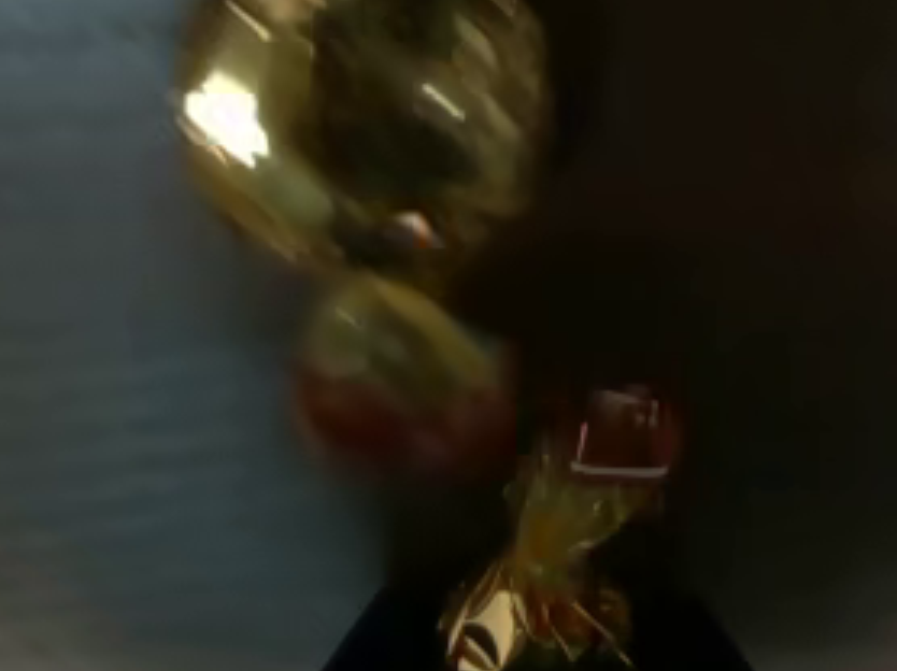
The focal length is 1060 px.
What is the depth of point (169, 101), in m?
0.075
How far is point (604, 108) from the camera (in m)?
0.077
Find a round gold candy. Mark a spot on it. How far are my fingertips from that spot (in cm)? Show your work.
Where the fingertips would meet: at (565, 595), depth ≈ 9.9 cm
Round gold candy: at (362, 72), depth ≈ 5.9 cm
Ahead = object depth - fingertip depth = 5.9 - 9.9 = -4.0 cm
Right of the fingertips ≈ -1.1 cm
Down from the fingertips ≈ -4.2 cm
Distance = √(ahead² + right² + down²) = √((-4.0)² + (-1.1)² + (-4.2)²) = 5.9 cm
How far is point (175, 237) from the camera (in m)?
0.080
